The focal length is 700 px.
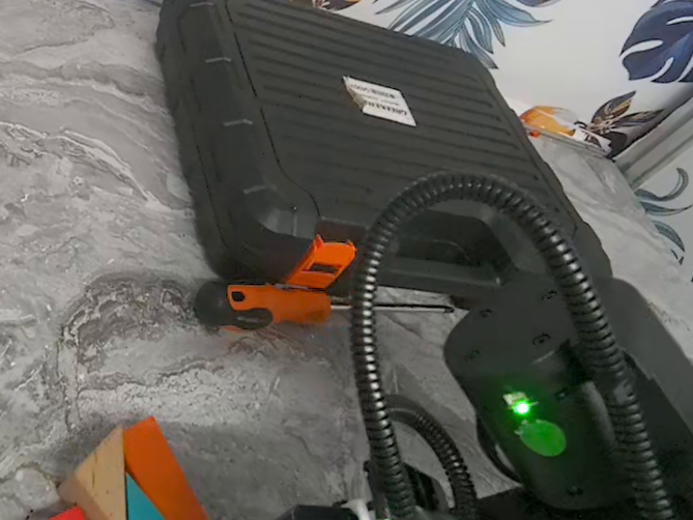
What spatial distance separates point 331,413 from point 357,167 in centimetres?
17.4

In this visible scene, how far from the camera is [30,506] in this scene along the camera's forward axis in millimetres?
351

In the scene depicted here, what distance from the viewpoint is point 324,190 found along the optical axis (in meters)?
0.522

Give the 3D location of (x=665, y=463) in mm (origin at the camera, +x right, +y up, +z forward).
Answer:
(97, -60, 285)

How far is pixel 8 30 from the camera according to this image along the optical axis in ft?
1.713

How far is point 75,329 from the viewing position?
0.419 metres

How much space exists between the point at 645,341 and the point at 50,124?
396 millimetres

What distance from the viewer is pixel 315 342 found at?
1.771ft

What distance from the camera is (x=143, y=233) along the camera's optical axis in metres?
0.495

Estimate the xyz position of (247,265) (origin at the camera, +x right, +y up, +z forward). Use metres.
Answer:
(-0.071, -0.003, 0.494)

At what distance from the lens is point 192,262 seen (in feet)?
1.670

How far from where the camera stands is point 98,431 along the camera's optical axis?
39.7 cm

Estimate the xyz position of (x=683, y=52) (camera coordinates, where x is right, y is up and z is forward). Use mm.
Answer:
(390, 248, 1009)

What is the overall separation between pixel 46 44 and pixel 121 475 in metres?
0.358

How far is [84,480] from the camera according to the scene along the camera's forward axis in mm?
351

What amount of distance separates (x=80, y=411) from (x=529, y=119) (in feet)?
2.619

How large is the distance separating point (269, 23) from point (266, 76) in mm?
74

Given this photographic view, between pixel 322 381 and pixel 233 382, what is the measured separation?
0.073 m
